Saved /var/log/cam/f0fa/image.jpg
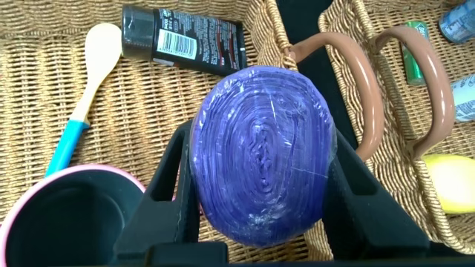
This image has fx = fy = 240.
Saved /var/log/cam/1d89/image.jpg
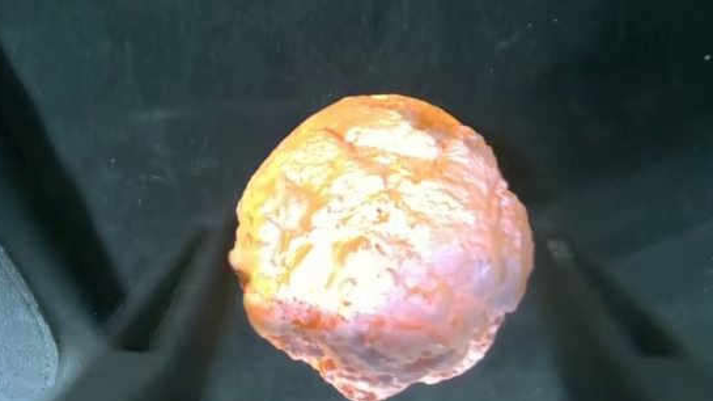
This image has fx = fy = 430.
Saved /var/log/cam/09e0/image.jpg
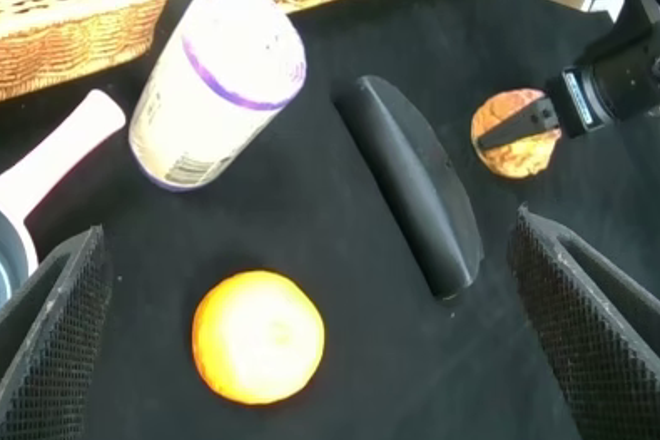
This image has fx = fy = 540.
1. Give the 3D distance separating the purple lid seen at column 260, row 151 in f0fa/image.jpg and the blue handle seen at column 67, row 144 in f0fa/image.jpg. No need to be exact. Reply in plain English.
The blue handle seen at column 67, row 144 in f0fa/image.jpg lies at a distance from the purple lid seen at column 260, row 151 in f0fa/image.jpg of about 20 cm.
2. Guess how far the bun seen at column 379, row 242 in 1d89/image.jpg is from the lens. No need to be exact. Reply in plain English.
Looking through the camera, the bun seen at column 379, row 242 in 1d89/image.jpg is about 9 cm away.
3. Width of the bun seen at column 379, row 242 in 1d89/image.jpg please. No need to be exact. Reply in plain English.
The estimated width of the bun seen at column 379, row 242 in 1d89/image.jpg is 7 cm.
